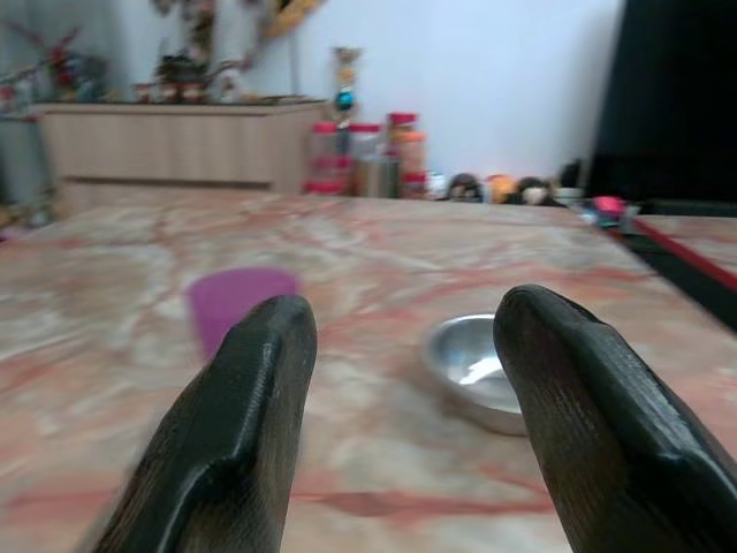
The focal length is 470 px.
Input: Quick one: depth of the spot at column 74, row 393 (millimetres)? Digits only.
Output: 343
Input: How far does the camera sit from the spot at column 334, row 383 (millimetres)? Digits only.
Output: 355
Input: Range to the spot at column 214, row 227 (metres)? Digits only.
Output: 0.760
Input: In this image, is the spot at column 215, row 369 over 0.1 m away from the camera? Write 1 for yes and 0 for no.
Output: 0
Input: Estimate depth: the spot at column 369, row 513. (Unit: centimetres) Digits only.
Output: 24.8
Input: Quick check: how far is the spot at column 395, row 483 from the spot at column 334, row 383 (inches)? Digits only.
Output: 4.1
